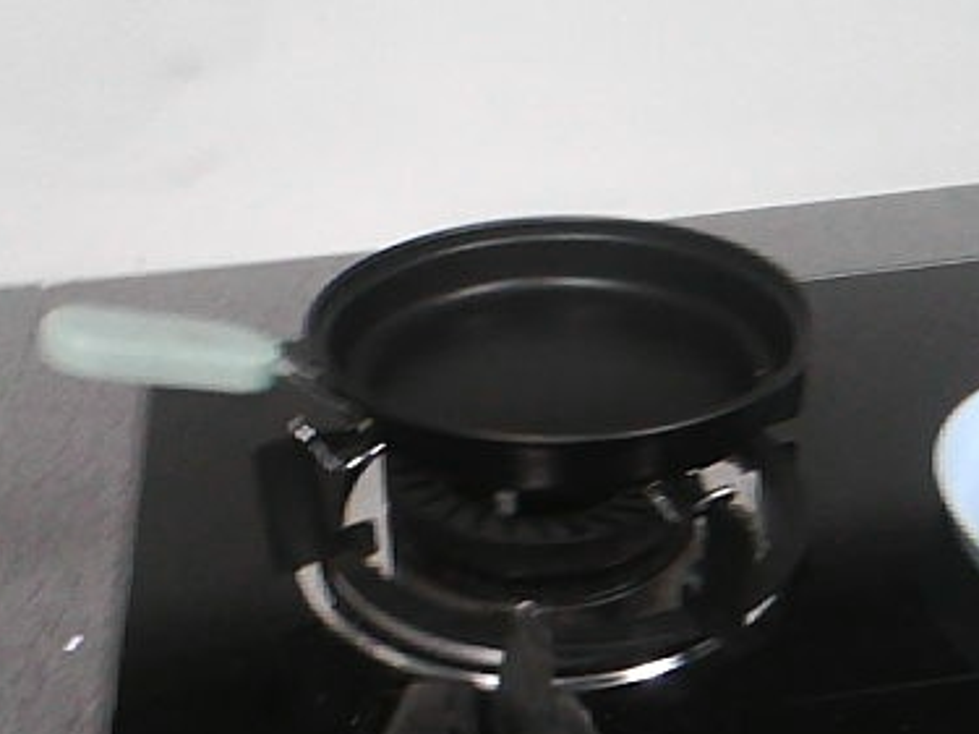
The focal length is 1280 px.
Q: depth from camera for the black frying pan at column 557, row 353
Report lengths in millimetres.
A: around 453 mm
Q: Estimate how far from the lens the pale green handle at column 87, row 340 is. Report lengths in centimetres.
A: around 33.7 cm
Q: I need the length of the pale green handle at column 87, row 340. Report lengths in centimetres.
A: around 6.6 cm
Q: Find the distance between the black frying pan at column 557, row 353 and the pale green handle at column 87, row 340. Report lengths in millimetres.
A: around 173 mm
